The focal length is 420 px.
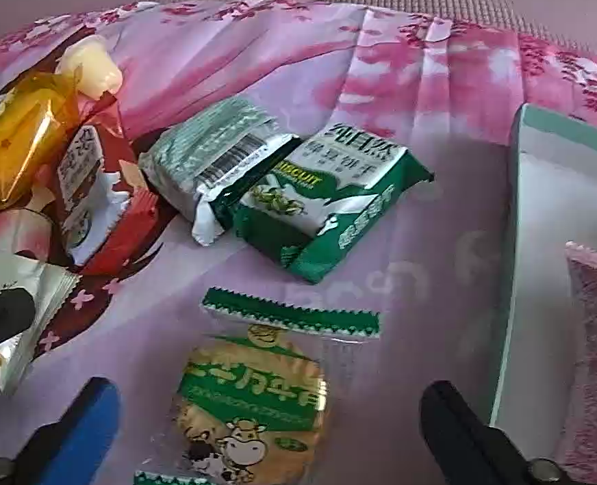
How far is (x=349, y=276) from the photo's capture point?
0.547 ft

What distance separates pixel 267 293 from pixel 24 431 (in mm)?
119

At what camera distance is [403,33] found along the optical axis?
11.32 inches

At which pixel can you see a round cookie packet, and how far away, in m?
(251,416), 0.118 m

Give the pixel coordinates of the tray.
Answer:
(522, 206)

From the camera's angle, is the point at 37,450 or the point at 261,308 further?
the point at 261,308

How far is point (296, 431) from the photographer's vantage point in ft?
0.379

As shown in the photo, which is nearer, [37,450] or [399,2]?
[37,450]

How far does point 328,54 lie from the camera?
0.264 metres

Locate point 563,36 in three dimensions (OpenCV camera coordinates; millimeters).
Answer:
(253, -196, 305)

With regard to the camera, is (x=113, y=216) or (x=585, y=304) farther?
(x=113, y=216)

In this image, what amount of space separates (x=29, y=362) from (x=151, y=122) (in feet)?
0.512

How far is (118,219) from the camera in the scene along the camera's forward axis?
0.156 meters

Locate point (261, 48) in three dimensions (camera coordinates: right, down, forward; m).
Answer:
(-0.024, -0.136, 0.272)

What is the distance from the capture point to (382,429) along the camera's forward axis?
5.16 inches

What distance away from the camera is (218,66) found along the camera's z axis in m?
0.266

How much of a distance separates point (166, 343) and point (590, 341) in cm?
15.5

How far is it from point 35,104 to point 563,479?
278 millimetres

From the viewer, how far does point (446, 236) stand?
17.5 cm
